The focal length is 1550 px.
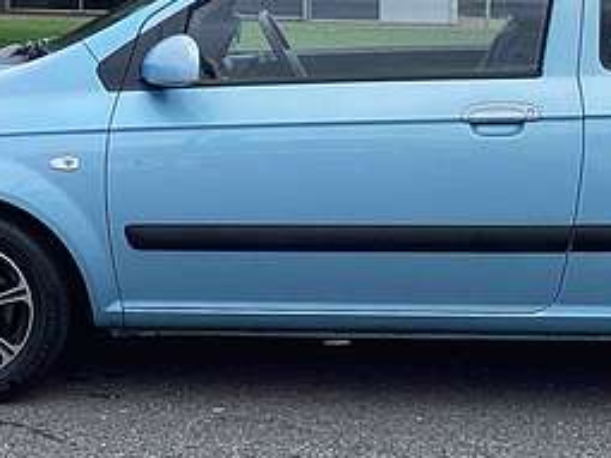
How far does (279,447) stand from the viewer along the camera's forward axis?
501cm

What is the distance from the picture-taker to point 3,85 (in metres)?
5.25

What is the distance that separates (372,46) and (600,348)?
165 cm

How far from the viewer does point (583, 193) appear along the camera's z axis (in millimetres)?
5061

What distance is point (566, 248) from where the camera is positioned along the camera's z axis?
5103 mm

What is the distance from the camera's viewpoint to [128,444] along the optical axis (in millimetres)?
5016

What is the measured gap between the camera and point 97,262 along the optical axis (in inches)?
205

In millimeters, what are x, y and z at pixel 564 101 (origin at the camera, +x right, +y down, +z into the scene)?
(851, -418, 5056)

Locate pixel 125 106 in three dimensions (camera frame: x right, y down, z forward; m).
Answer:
(-0.60, -0.41, 5.17)

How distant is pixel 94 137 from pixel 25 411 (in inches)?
38.4

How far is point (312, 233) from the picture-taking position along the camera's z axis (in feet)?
16.9

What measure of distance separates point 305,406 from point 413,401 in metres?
0.39

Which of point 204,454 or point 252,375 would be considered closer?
point 204,454

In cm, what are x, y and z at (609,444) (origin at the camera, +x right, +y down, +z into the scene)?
(100, 71, 505)

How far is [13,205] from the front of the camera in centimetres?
518

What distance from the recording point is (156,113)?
515cm

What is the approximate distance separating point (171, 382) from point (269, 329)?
0.61m

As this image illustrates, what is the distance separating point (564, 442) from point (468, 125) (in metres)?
1.09

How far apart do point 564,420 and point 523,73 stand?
120cm
